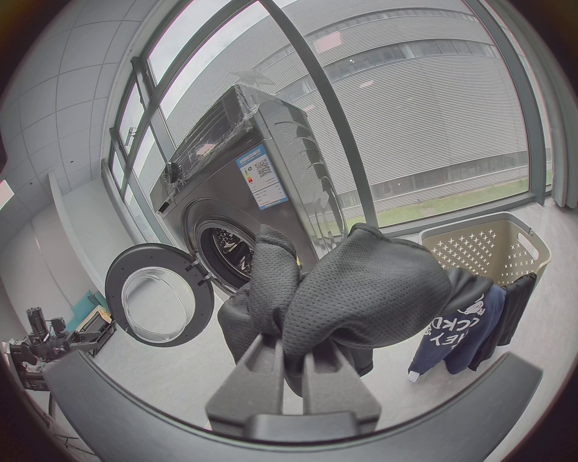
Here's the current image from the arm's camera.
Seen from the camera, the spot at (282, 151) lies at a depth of 0.28 meters.
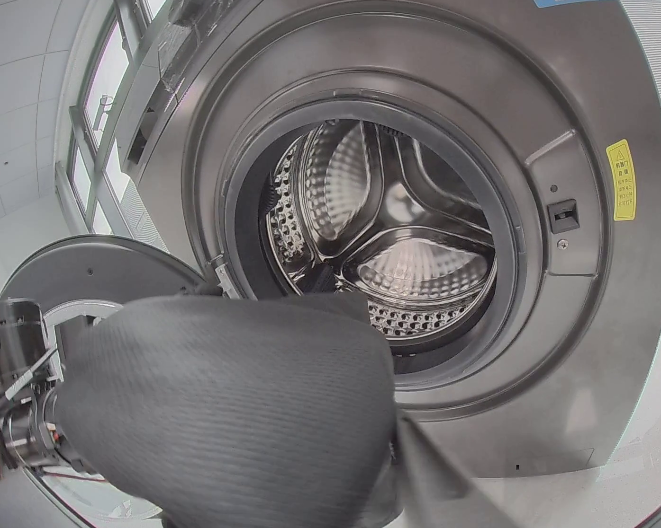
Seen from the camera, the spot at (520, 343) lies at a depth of 0.18 meters.
